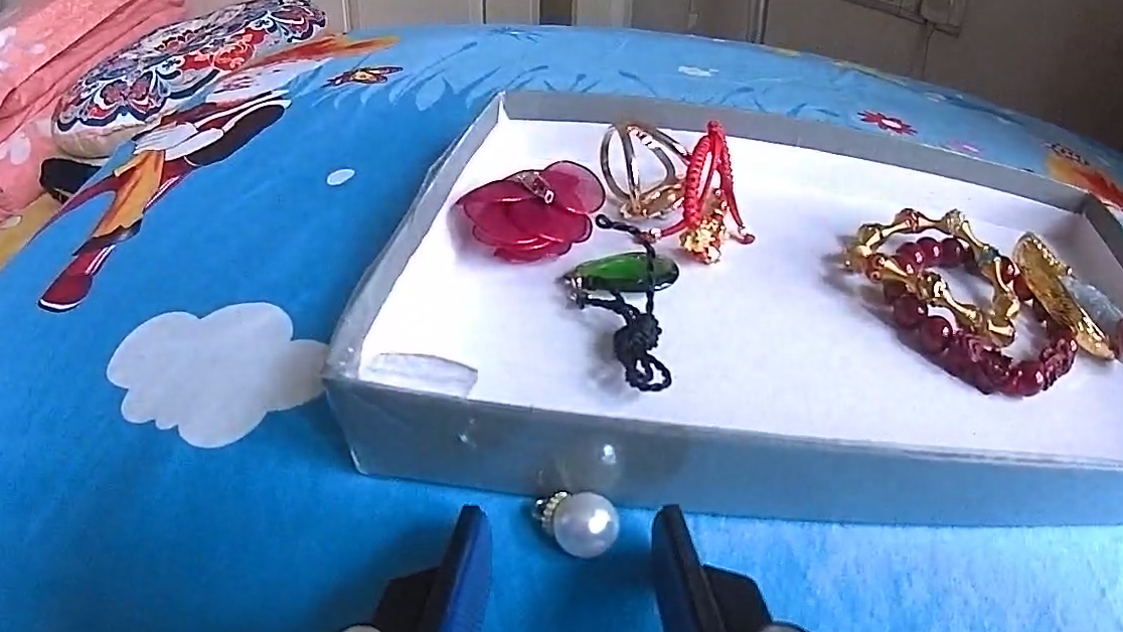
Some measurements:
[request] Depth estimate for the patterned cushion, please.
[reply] around 19.3 in
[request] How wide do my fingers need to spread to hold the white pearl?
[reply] around 0.5 in
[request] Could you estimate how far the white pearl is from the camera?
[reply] around 4.9 in
